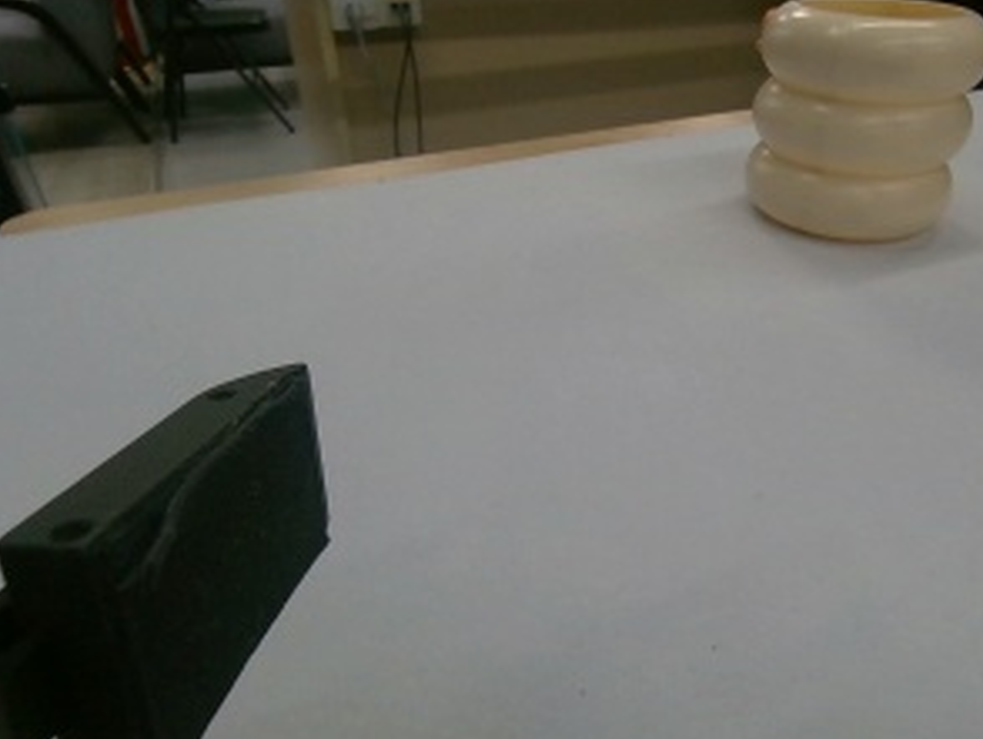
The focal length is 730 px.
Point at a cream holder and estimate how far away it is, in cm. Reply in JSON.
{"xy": [874, 58], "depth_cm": 30.4}
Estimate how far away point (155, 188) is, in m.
2.364
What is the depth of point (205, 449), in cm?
7.0
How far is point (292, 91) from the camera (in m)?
3.279
